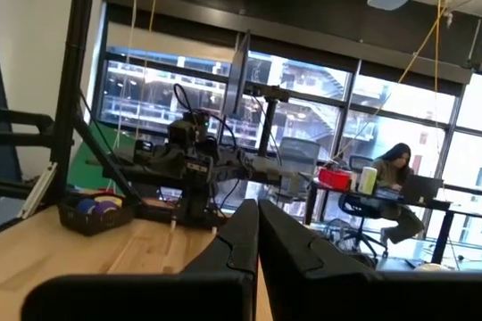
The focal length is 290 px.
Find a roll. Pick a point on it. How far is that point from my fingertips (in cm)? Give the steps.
Where the fingertips would meet: pixel (261, 209), depth ≈ 10.9 cm
Roll: pixel (369, 174), depth ≈ 243.3 cm
Forward = object depth - fingertip depth = 243.3 - 10.9 = 232.4 cm
Right of the fingertips ≈ 113.2 cm
Down from the fingertips ≈ 9.7 cm
Total distance = sqrt(forward^2 + right^2 + down^2) = sqrt(232.4^2 + 113.2^2 + 9.7^2) = 258.7 cm
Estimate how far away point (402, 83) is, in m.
3.747
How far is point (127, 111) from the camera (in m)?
3.566
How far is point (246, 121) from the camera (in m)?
3.518
